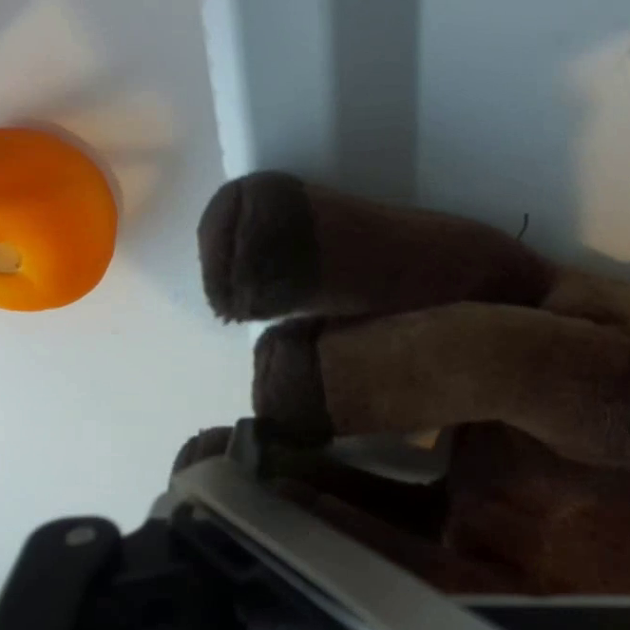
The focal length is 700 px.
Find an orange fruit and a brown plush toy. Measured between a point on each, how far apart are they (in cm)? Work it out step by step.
Orange fruit: at (17, 223), depth ≈ 27.1 cm
Brown plush toy: at (494, 370), depth ≈ 13.6 cm
Offset in the image plane ≈ 16.2 cm
Depth offset = 27.1 - 13.6 = 13.5 cm
Distance = √(offset in the image plane² + depth offset²) = √(16.2² + 13.5²) = 21.1 cm
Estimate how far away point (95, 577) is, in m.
0.093
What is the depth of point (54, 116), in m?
0.291
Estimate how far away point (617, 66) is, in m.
0.152
